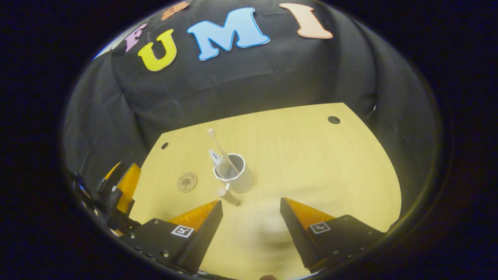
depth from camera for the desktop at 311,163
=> Around 13.2 in.
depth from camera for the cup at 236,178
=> Around 10.2 in.
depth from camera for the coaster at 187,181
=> Around 15.3 in.
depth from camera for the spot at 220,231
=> Around 9.5 in.
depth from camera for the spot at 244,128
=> Around 21.3 in.
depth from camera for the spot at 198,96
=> Around 23.7 in.
